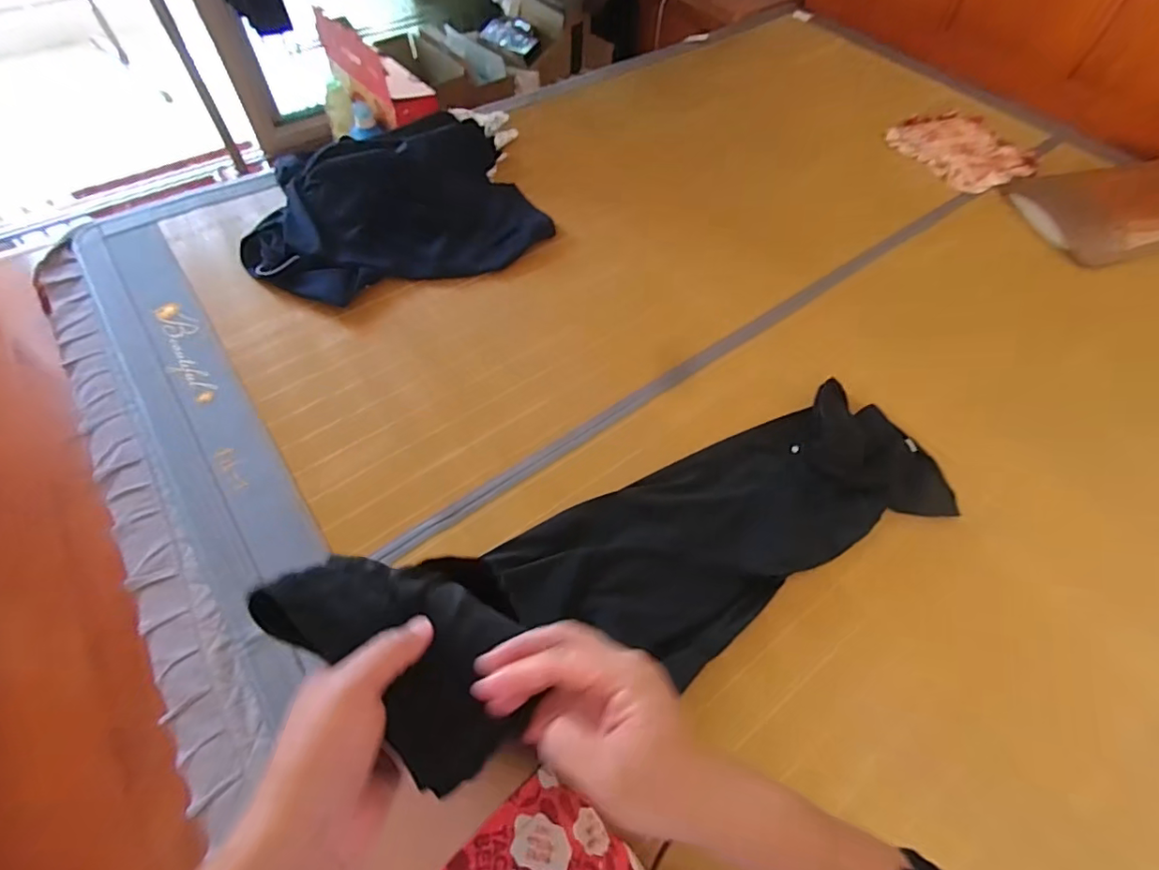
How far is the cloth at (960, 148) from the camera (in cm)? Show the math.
Endpoints: (885, 134), (1035, 169)
Actual size ≈ 35.5 cm
Size in the image = √((1035 − 885)² + (169 − 134)²) = 154 px
Focal length ≈ 550 px
Depth = focal length × actual size ÷ size in the image = 550 × 35.5 ÷ 154 = 126.8 cm
